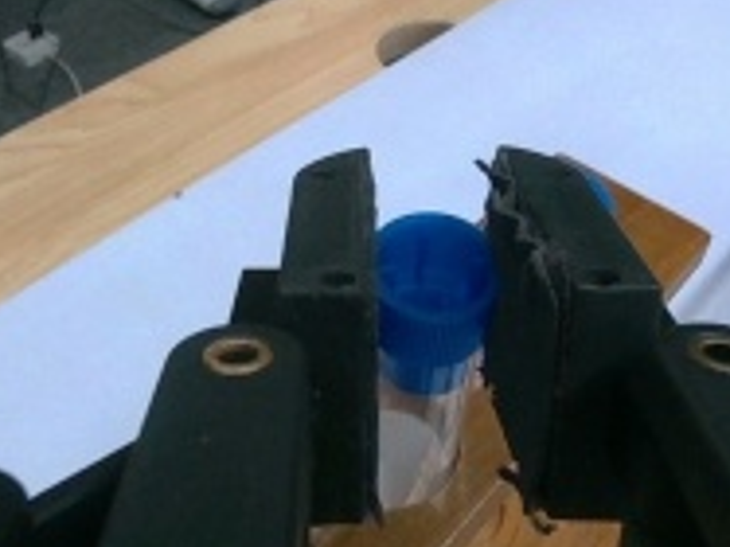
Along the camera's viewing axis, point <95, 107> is 35.0 cm out.
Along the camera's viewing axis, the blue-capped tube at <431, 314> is 8.9 cm out.
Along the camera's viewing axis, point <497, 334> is 9.3 cm out.
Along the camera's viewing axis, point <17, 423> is 22.9 cm out.
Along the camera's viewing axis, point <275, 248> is 27.3 cm out.
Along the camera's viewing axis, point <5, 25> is 142.8 cm out.
